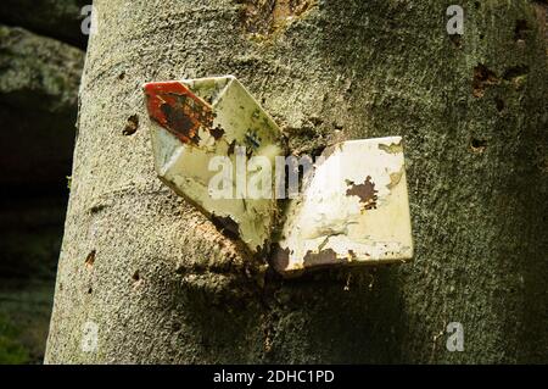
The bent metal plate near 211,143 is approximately 7 centimeters in width.
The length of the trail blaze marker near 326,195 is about 17 centimeters.
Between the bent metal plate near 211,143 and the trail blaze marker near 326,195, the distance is 7 centimeters.
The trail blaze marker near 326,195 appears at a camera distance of 71 centimeters.
